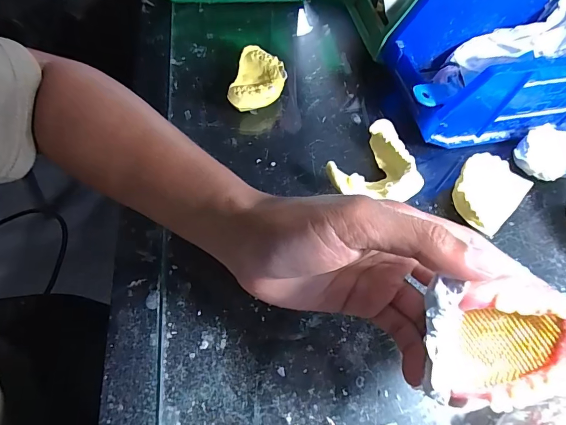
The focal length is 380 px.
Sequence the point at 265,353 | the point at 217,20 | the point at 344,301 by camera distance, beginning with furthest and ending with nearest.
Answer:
the point at 217,20, the point at 265,353, the point at 344,301

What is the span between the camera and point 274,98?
1.038 ft

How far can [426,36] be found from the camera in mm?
315

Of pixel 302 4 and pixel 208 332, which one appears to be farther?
pixel 302 4

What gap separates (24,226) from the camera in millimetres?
1039

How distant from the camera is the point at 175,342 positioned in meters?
0.242

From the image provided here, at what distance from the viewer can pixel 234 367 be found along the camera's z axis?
9.33 inches

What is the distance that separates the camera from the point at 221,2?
394 millimetres

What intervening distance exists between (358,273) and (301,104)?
0.595 feet

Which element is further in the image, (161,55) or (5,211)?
(5,211)

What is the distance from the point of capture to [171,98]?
336 millimetres

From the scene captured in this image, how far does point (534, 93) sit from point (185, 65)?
291 mm

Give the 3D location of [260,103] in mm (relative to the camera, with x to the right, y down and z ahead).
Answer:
(-20, -93, 316)

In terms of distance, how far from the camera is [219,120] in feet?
1.054

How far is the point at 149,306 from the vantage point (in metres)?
0.251

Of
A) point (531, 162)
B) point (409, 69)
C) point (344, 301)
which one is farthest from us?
point (409, 69)

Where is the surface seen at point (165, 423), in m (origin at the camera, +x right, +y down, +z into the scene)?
(-0.067, 0.117, 0.223)

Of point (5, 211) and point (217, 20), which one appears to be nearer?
point (217, 20)

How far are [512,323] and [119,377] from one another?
8.29 inches

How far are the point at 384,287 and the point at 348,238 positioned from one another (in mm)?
67

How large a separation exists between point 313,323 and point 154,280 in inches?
4.29

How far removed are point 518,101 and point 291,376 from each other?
10.01 inches

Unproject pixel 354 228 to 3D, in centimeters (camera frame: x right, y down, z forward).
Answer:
(2.9, 0.6, 16.0)
